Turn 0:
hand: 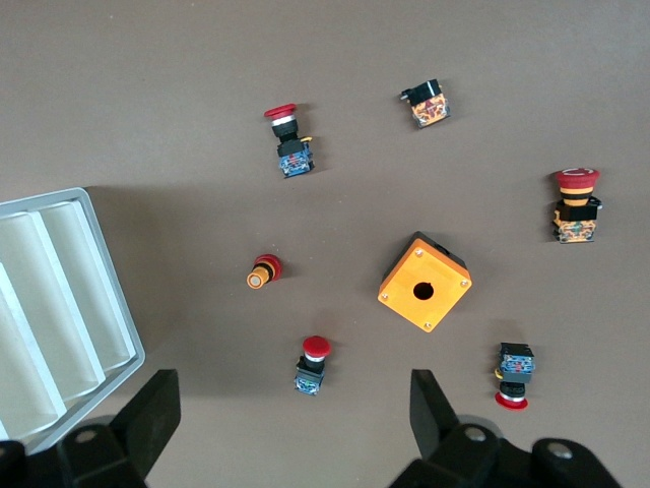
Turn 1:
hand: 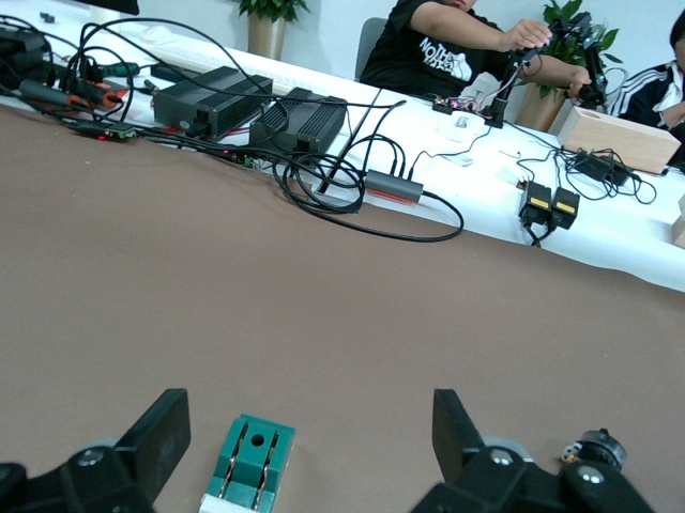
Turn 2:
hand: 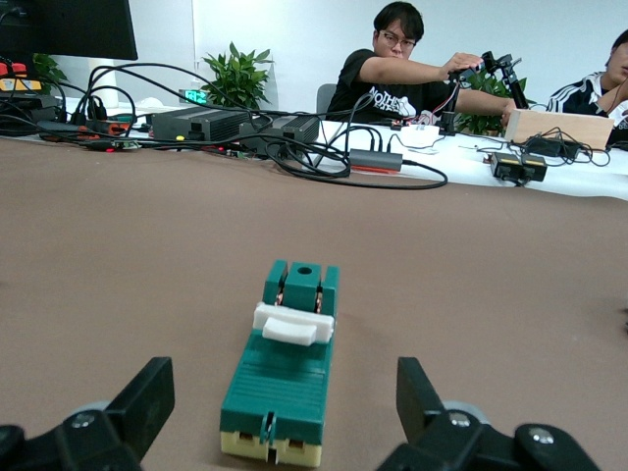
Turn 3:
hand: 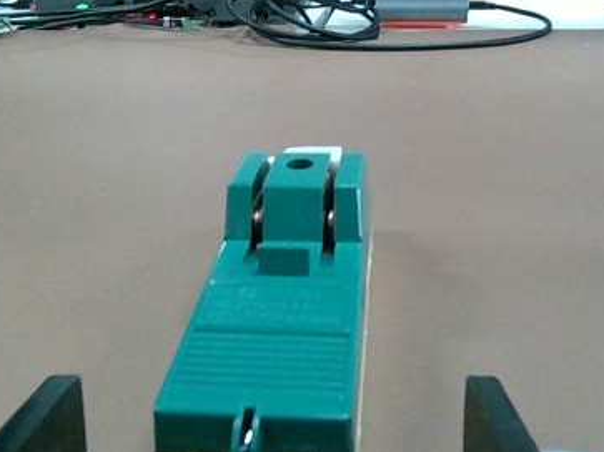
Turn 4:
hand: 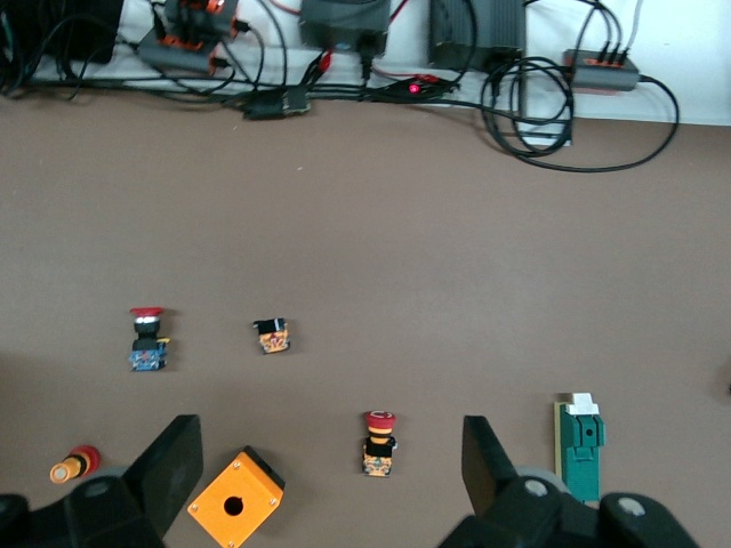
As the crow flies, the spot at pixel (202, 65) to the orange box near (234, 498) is 0.543 metres.
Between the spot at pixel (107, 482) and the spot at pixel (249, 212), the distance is 0.511 metres.
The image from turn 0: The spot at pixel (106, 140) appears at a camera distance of 0.522 metres.
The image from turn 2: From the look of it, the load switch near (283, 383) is 0.170 metres from the camera.
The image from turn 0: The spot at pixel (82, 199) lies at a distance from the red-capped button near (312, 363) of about 0.393 metres.
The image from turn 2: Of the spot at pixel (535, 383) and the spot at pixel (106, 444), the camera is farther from the spot at pixel (535, 383).
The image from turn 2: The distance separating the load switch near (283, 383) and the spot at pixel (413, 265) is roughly 0.210 metres.
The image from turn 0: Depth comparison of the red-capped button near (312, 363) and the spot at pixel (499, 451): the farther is the red-capped button near (312, 363).
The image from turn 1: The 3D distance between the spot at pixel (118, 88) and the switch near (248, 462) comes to 0.753 metres.
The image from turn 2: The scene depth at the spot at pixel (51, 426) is 0.175 metres.
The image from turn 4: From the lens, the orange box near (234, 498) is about 0.497 metres away.
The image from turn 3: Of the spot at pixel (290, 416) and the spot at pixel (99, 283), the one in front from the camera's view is the spot at pixel (290, 416).
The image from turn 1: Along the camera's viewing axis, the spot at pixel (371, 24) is 1.674 metres out.
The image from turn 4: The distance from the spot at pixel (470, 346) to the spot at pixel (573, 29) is 0.499 metres.
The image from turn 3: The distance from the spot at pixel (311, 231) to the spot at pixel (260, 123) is 0.204 metres.
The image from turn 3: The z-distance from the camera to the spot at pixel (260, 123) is 0.386 metres.
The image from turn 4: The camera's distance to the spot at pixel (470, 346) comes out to 0.592 metres.
